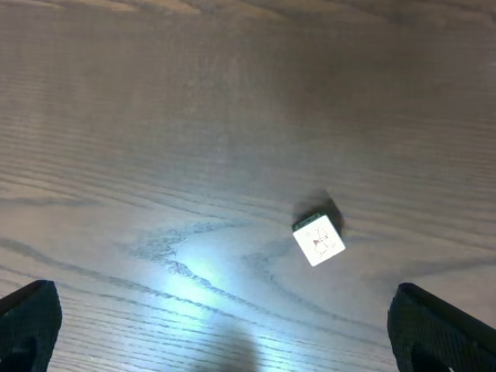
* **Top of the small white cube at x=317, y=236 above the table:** 0.03 meters
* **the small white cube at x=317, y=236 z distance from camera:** 0.28 meters
